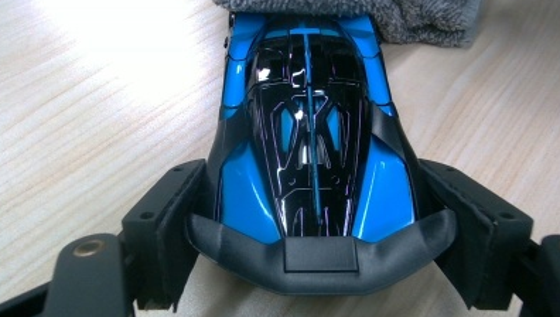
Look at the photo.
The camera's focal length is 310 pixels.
Would you say the blue toy car seen at (311, 145) lies more than 2 in from where the camera is?

Yep

The point at (176, 154) further away than the point at (317, 275)?

Yep

The point at (238, 235) is how far from the camera?

Roughly 2.6 in

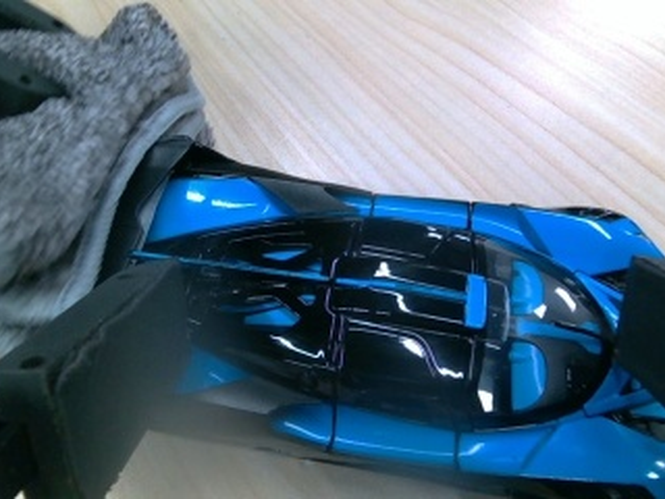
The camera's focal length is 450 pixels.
Would you say the point at (314, 129) lies more than 10 in from where the camera is?

Nope

The cloth seen at (34, 188) further away than the point at (271, 34)?

Nope

The point at (98, 213) is how far from the camera?

Roughly 4.3 in

